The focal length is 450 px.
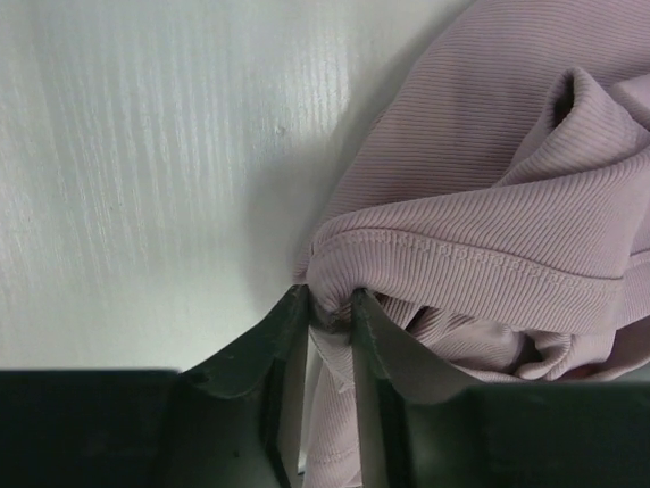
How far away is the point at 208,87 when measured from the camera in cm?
14.5

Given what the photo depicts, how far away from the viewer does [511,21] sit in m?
0.161

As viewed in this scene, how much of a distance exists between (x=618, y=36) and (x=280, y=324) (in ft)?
0.562

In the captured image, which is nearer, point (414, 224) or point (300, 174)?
point (414, 224)

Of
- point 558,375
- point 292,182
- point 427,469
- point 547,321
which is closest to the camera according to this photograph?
point 427,469

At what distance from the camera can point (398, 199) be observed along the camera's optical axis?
0.548 feet

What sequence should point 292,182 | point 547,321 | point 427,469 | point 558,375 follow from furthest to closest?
1. point 558,375
2. point 292,182
3. point 547,321
4. point 427,469

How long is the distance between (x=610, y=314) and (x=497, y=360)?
0.051 meters

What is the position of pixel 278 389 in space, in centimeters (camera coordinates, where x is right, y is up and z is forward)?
(-0.7, -2.2, 6.8)

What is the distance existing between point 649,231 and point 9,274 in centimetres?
23.5

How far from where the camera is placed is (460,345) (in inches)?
7.12

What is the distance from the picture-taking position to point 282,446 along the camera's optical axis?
0.220 ft

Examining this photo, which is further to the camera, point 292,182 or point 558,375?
point 558,375

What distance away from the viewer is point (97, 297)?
155mm

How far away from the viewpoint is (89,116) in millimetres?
135

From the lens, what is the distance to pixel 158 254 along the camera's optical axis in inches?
6.22

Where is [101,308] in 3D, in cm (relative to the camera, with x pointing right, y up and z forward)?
(-8.0, -2.3, 15.7)

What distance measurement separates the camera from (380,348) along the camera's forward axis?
0.301 feet

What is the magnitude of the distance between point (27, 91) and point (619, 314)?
0.221 m

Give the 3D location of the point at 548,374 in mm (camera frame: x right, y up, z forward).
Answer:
(95, -56, 188)

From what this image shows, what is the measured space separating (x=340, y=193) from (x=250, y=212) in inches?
1.36

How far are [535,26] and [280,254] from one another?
5.05 inches

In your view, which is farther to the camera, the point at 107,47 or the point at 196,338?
the point at 196,338
